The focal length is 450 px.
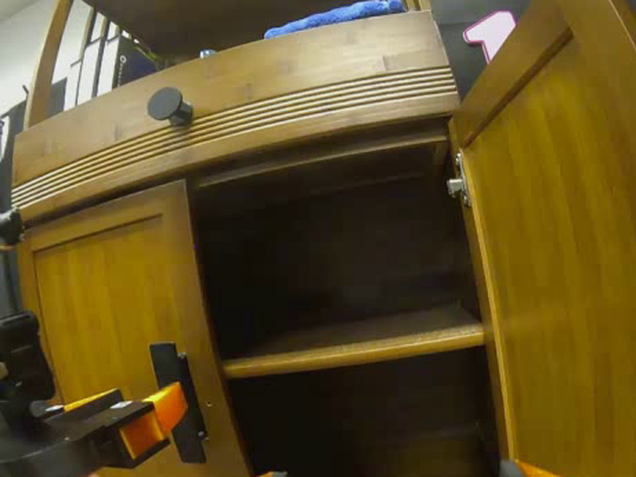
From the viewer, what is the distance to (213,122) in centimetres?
44.5

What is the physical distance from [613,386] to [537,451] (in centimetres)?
15.8

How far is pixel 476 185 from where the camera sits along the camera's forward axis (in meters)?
0.364

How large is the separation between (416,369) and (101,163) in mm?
644

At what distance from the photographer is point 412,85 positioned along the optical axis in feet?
1.343

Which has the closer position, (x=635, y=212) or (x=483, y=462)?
(x=635, y=212)

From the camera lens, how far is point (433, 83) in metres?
0.406

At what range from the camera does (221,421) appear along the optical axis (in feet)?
1.413

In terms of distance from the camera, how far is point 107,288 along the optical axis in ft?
1.516

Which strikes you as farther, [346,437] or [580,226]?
[346,437]

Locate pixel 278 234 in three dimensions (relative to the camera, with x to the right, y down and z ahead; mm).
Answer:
(-73, -9, 810)

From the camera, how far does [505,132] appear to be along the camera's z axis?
26.2 centimetres

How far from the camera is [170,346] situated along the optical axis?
405 mm

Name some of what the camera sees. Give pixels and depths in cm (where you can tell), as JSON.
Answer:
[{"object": "handle", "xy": [192, 438], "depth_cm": 39.3}, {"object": "shelf", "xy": [357, 338]}, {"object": "blue cloth", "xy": [335, 15], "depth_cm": 48.6}]

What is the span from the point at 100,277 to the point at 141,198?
11.2cm

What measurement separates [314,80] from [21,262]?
1.403 feet

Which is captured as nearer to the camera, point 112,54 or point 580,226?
point 580,226

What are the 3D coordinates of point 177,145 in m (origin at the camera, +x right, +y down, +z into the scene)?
(-0.151, -0.114, 0.448)
